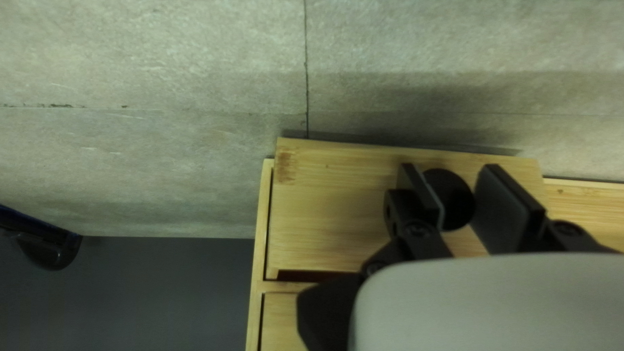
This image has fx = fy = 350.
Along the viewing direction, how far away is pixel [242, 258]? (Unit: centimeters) About 48.7 cm.
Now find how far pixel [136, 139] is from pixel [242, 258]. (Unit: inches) About 12.1 in.
